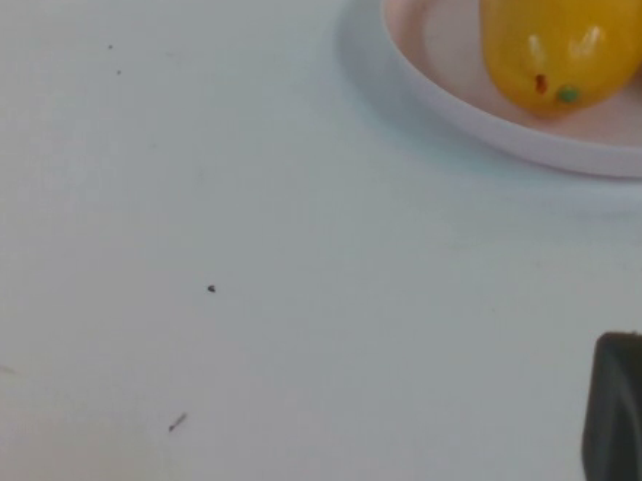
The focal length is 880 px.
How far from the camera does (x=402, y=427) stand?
0.808 feet

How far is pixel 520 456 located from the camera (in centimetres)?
24.0

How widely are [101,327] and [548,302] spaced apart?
0.460ft

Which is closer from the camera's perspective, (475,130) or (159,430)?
(159,430)

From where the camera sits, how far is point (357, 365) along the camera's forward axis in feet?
0.859

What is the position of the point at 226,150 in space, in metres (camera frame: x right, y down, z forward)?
(-0.036, -0.034, 0.335)

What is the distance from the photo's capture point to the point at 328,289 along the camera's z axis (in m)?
0.284

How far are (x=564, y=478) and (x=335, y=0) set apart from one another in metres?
0.264

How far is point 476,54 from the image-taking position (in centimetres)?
38.2

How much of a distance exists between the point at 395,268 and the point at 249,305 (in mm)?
50

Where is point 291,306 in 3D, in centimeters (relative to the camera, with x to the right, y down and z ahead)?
(-0.9, 2.1, 27.8)

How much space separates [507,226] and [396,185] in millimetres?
43

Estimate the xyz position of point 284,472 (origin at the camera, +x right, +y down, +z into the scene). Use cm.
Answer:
(-1.0, 6.2, 23.6)

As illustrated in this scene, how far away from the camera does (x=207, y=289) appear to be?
0.284 meters

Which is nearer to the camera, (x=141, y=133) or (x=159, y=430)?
(x=159, y=430)

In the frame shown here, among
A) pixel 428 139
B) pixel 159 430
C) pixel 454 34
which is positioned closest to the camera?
pixel 159 430

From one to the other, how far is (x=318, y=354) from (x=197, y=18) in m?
0.206

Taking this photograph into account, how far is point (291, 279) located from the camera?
287mm

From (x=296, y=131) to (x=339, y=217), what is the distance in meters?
0.052

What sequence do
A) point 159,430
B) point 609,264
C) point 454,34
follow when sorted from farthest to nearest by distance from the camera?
point 454,34, point 609,264, point 159,430

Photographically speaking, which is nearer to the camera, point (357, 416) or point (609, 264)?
point (357, 416)

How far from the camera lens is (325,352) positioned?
0.871 ft

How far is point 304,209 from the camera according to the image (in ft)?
1.023
